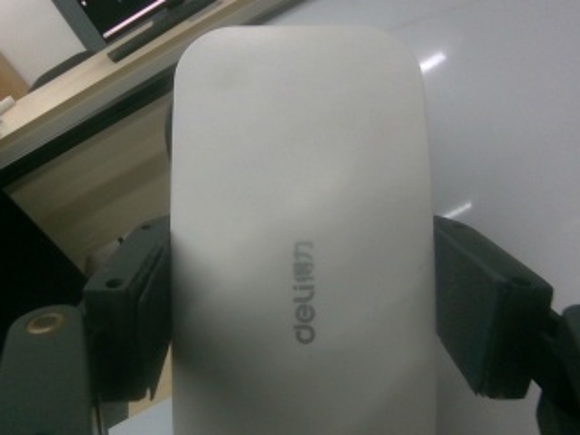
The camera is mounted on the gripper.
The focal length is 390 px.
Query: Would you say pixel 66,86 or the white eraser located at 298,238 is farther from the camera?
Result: Pixel 66,86 is further away.
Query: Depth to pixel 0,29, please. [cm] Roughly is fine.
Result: Somewhere near 355 centimetres.
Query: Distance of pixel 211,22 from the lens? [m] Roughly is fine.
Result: Somewhere near 1.13 metres.
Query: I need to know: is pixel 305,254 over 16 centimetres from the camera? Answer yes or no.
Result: No.
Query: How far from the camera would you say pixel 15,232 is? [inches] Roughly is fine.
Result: Around 38 inches.
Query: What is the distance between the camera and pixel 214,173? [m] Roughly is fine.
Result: About 0.09 metres from the camera.
